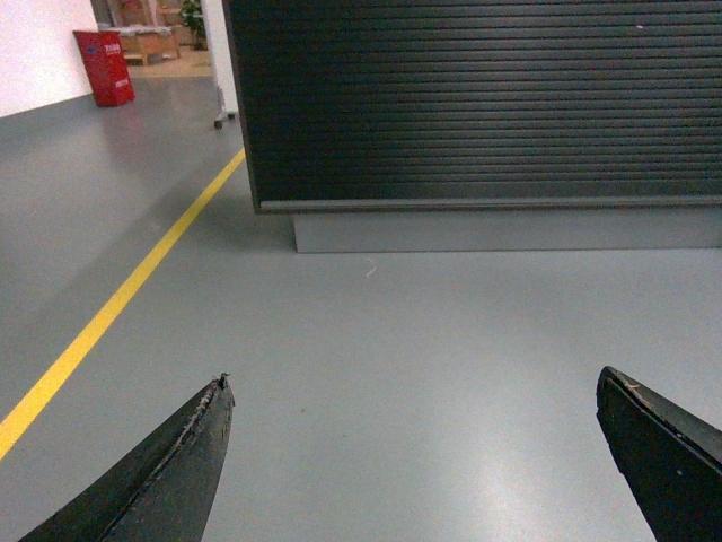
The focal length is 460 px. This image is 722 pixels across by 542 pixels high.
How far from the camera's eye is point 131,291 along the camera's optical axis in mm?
1200

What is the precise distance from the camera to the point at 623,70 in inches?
42.75

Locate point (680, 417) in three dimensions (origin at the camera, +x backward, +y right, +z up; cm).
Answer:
(-8.0, 5.4, -2.4)

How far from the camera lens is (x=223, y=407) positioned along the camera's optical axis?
3.79 inches

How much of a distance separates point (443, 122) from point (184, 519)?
117.3cm

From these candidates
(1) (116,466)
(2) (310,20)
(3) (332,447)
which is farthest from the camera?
(2) (310,20)

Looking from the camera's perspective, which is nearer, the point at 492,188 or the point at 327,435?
the point at 327,435

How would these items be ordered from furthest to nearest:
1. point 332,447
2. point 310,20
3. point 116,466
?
point 310,20, point 332,447, point 116,466

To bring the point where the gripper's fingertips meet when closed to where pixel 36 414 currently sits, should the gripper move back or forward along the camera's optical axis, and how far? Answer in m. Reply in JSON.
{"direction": "forward", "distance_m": 0.756}

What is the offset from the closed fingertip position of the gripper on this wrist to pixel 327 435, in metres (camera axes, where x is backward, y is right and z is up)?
(-0.710, -0.090, -0.255)

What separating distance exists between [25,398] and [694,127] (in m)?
1.648

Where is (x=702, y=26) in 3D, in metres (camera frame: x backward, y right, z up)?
(-1.038, 0.752, 0.580)

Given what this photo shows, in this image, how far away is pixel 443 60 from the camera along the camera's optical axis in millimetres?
1077

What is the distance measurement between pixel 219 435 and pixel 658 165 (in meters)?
1.399

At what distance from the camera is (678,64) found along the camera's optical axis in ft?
3.537

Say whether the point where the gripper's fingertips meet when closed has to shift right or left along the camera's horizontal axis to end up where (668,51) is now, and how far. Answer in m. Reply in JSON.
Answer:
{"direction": "right", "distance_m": 0.685}

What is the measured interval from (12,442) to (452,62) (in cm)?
119.5

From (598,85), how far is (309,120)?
714 mm

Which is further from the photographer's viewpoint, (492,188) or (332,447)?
(492,188)

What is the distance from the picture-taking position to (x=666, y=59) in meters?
1.073

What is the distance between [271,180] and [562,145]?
76.9cm

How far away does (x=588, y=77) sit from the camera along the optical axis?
3.589 ft

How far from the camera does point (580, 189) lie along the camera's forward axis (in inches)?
48.39

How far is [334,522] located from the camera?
676mm

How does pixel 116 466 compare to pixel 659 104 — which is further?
pixel 659 104

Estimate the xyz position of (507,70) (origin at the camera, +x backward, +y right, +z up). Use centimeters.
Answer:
(-108.9, 32.2, 50.5)

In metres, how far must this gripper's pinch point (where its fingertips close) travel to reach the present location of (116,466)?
0.058
